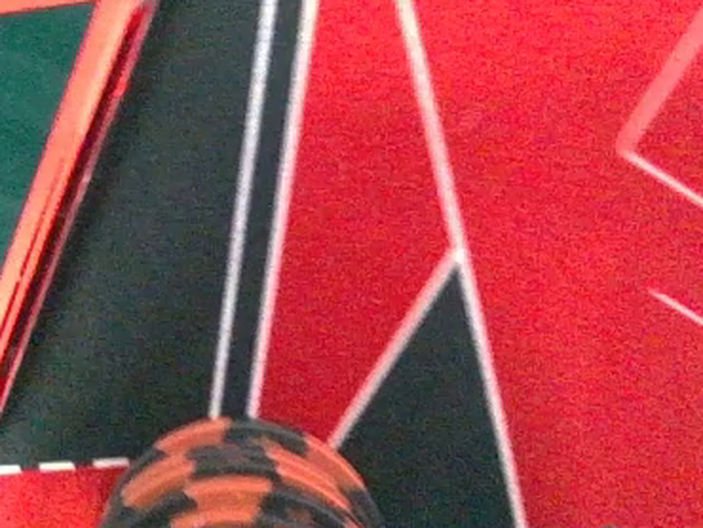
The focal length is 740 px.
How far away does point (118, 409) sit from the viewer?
3.83 inches

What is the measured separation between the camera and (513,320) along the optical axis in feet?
0.326

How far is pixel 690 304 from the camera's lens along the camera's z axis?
100mm

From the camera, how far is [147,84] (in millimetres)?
94

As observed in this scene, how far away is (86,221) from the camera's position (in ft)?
0.311

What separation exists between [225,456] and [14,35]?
58 mm

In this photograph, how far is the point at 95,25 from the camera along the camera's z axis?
88mm

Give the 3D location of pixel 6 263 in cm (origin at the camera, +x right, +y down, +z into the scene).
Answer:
(-4.4, 0.0, 9.0)

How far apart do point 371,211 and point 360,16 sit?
24 millimetres

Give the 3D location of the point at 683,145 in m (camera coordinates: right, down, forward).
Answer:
(0.042, -0.015, 0.098)

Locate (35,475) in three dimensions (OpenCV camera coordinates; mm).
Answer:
(-44, 29, 97)

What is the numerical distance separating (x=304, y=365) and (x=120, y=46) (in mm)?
46

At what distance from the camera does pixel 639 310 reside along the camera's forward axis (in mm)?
100

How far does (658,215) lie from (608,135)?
12 millimetres

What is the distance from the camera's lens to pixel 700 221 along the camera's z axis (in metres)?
0.099

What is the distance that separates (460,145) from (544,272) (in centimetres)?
2.0

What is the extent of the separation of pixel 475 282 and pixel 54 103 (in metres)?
0.058

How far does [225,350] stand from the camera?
0.320 feet
